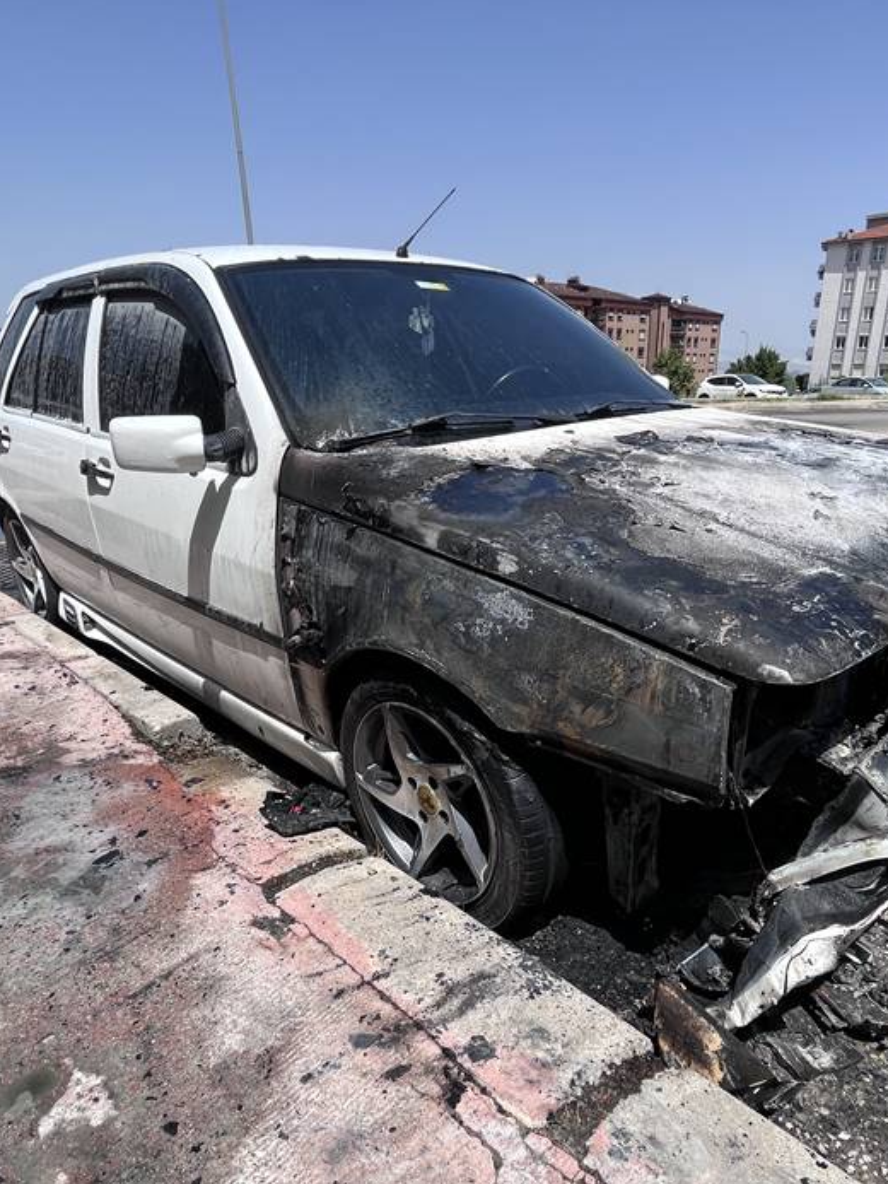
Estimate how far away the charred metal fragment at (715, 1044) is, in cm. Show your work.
Edge pixels: (656, 981), (771, 1087)
Real size ≈ 29.4 cm
Apparent size = √((771 − 656)² + (1087 − 981)²) = 156 px
Focal length ≈ 820 px
Distance from the camera = focal length × real size / apparent size = 820 × 29.4 / 156 = 154.5 cm
